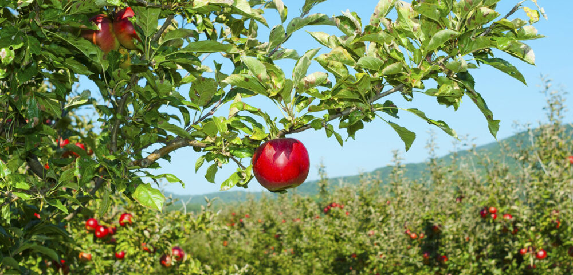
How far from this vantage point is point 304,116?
4.46ft

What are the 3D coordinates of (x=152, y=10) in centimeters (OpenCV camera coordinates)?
(-48, -45, 147)

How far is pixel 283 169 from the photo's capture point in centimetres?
146

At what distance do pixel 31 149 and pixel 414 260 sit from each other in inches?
209

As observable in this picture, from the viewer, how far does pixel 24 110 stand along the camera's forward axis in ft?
5.50

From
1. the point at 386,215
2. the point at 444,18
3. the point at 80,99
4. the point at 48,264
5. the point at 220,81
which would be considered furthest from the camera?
the point at 386,215

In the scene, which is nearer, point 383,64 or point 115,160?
point 383,64

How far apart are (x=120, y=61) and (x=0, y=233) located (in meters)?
1.10

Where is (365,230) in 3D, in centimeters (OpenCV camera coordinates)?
(145, 171, 763)

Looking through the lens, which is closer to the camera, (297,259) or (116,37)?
(116,37)

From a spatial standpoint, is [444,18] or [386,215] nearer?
[444,18]

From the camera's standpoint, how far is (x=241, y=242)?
37.1ft

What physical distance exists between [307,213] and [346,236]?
274 centimetres

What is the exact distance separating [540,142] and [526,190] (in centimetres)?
137

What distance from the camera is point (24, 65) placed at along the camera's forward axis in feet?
4.91

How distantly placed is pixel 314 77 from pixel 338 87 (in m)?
0.11

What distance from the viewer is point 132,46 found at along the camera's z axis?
1.71m

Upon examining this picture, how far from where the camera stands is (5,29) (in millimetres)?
1386

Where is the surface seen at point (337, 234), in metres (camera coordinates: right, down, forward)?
(0.94, 1.79, 7.66)

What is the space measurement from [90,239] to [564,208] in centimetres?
586

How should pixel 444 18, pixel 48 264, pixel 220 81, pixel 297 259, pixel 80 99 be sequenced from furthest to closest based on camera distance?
1. pixel 297 259
2. pixel 48 264
3. pixel 80 99
4. pixel 220 81
5. pixel 444 18

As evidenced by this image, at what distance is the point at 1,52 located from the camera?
137 cm

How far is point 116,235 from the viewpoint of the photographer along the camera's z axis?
4254 mm
